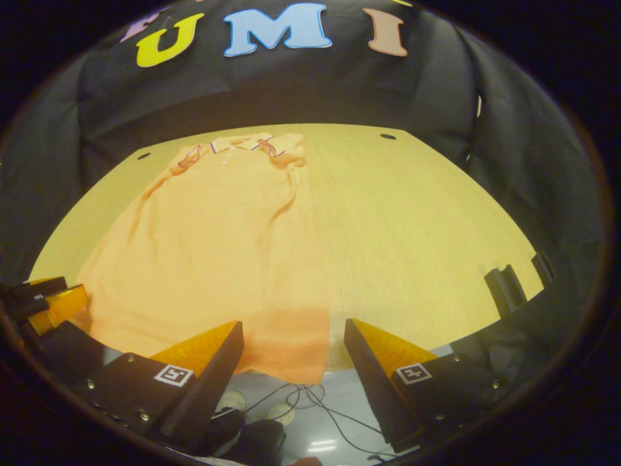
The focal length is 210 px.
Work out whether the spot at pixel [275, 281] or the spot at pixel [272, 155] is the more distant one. the spot at pixel [272, 155]
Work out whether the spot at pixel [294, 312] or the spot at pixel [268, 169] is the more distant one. the spot at pixel [268, 169]
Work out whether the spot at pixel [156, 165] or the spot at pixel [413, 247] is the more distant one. the spot at pixel [156, 165]
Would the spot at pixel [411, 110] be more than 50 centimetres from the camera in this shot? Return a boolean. true
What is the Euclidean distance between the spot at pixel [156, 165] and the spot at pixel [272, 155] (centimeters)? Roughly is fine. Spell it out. thirty-six centimetres
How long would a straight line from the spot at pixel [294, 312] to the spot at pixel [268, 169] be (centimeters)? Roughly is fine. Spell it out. thirty-one centimetres
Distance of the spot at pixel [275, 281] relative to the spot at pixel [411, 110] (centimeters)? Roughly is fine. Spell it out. eighty-five centimetres
